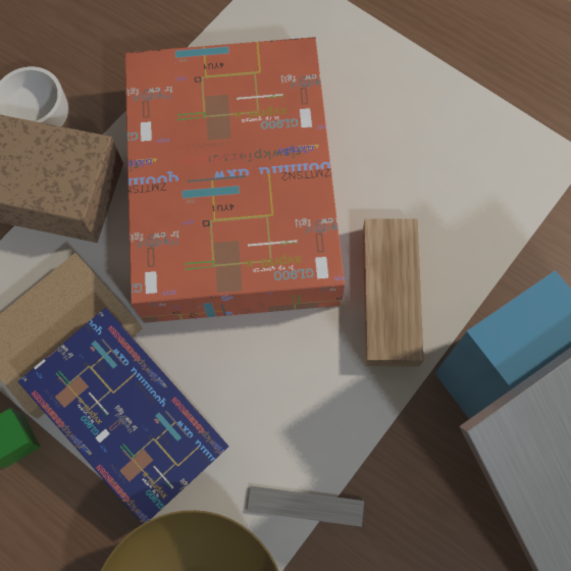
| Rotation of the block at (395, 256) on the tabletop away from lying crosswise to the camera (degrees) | 89° |
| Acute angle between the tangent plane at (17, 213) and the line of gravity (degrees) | 0° |
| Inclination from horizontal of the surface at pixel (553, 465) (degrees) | 35° |
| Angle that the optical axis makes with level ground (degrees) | 71° |
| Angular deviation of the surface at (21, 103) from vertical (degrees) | 90° |
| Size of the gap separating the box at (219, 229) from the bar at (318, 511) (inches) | 5.1 in |
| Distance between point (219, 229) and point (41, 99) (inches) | 8.7 in |
